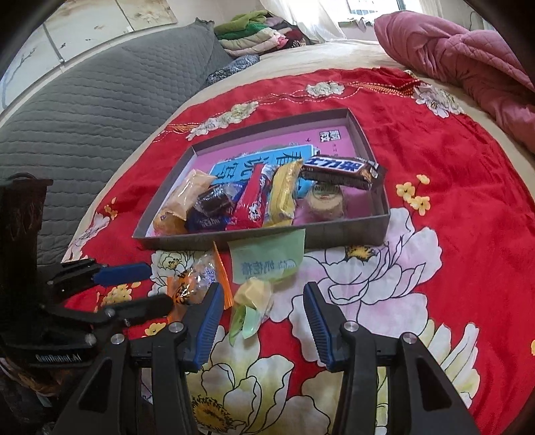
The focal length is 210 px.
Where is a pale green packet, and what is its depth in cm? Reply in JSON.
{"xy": [264, 264], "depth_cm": 17.1}
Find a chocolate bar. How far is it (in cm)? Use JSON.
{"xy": [338, 171], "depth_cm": 16.0}
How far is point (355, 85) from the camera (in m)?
0.350
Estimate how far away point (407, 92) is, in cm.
28.2
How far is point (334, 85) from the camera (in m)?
0.377
